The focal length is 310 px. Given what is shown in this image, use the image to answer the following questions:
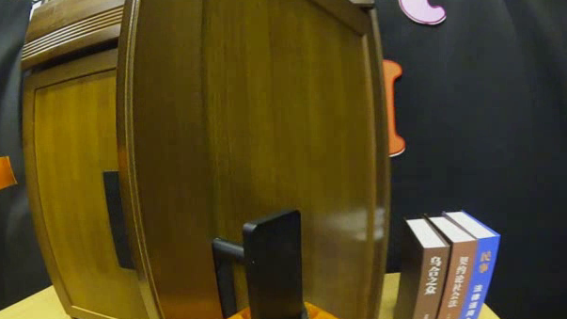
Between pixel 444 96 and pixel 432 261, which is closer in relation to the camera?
pixel 432 261

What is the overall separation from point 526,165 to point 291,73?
3.129 ft

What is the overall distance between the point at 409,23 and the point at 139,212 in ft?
3.13

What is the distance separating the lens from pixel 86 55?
364 millimetres

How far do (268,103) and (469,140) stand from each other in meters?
0.83

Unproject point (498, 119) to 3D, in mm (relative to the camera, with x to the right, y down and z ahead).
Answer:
(681, -149, 763)

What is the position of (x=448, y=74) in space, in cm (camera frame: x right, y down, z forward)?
(50.7, -29.4, 78.5)

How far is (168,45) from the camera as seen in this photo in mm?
129

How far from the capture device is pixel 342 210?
282mm

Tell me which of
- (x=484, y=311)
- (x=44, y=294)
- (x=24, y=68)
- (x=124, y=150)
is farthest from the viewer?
(x=44, y=294)

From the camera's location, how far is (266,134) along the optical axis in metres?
0.19

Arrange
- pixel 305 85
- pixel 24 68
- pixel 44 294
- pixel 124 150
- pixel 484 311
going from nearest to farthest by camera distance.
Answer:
pixel 124 150, pixel 305 85, pixel 24 68, pixel 484 311, pixel 44 294

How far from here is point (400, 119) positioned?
821mm

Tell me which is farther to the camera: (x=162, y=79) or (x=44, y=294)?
(x=44, y=294)

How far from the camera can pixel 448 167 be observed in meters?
0.81

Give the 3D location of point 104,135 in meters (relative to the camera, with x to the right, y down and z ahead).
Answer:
(-0.254, -0.040, 0.372)

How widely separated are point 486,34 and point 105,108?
107.5cm

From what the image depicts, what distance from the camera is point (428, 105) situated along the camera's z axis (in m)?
0.81

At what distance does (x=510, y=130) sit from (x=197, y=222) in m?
0.99

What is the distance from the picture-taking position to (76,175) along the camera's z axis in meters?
0.38

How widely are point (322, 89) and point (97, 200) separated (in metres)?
0.37

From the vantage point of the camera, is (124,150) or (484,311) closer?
(124,150)

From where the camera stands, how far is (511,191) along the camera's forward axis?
0.77 metres
